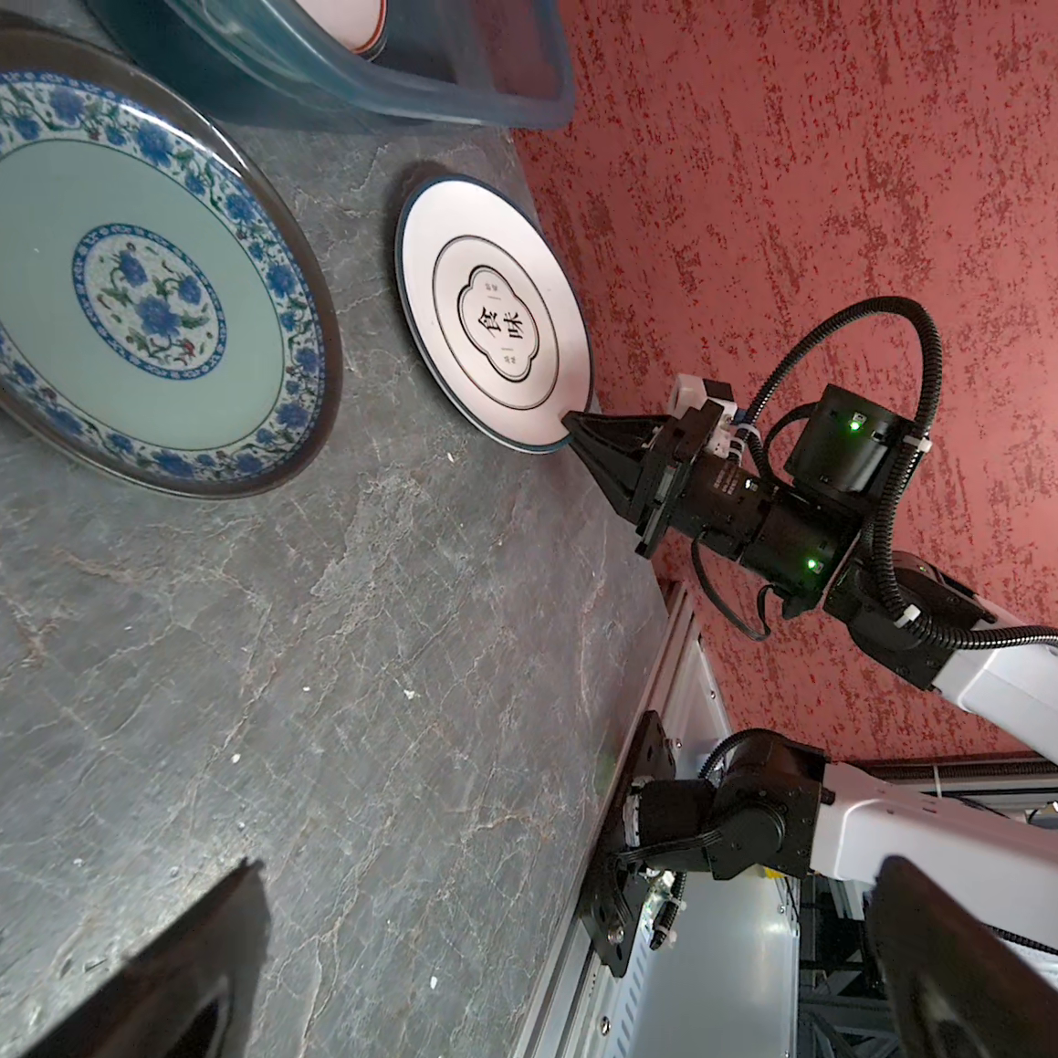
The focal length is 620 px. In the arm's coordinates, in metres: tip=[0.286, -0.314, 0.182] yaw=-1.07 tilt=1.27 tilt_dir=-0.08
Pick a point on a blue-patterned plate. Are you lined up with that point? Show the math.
Blue-patterned plate: at (111, 271)
Going straight down, the gripper lands at: (20, 892)
Offset right in the picture ≈ -0.036 m (measured in the arm's xy plane; from this camera angle, the point appears right of the landing spot)
Offset up in the picture ≈ 0.184 m
Picture right, in the arm's axes = (cos(yaw), sin(yaw)) = (cos(-1.07), sin(-1.07)) = (0.480, -0.877)
Picture up, in the arm's axes = (-sin(yaw), cos(yaw)) = (0.877, 0.480)
Move = offset right × picture right + offset up × picture up = -0.036 × (0.480, -0.877) + 0.184 × (0.877, 0.480) = (0.144, 0.120) m
New position = tip + move = (0.286, -0.314) + (0.144, 0.120) = (0.430, -0.194) m
Length of the move = √(0.144² + 0.120²) = 0.187 m
Lined up (within 0.02 m)? 0.187 ≥ 0.02, so no
